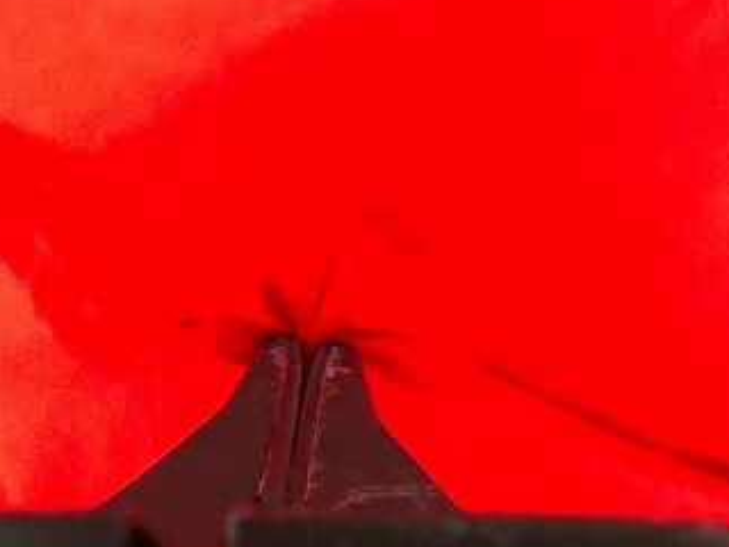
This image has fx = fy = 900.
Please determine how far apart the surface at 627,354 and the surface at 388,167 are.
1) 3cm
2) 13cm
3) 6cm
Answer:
3
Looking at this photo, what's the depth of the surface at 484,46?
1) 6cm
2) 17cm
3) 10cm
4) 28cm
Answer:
2
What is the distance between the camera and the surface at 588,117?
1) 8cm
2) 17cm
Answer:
2
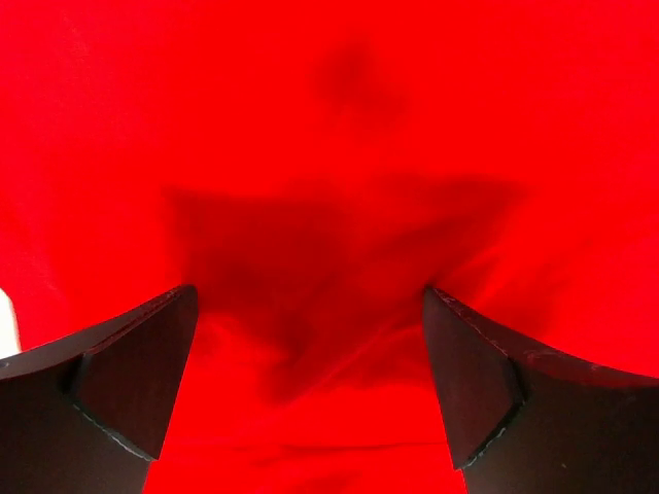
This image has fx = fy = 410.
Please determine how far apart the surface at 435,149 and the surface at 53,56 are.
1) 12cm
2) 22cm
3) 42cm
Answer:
1
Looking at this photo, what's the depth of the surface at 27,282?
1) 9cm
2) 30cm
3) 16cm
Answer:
3
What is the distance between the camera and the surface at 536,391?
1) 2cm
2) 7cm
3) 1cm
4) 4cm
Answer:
2
